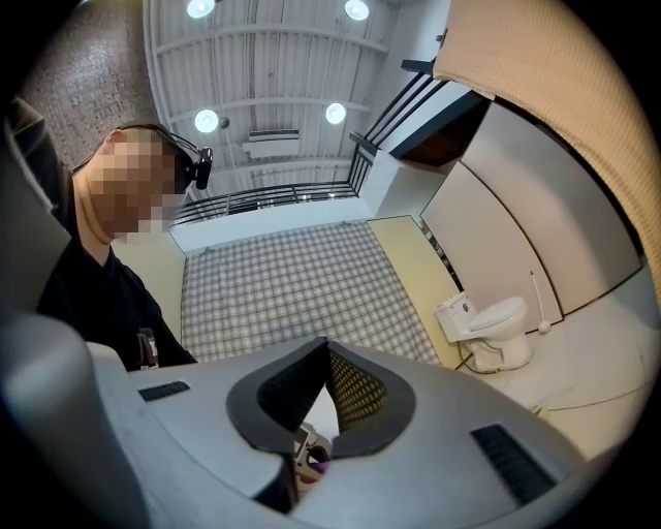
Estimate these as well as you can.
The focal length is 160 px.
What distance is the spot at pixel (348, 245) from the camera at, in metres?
Approximately 1.529 m.
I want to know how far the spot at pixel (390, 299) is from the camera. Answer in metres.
Approximately 1.284 m.
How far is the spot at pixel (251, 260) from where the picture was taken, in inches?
Approximately 51.2 in.
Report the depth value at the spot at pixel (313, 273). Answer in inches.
Approximately 51.6 in.
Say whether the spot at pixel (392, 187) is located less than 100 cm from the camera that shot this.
No.
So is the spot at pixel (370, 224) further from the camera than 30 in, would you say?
Yes.
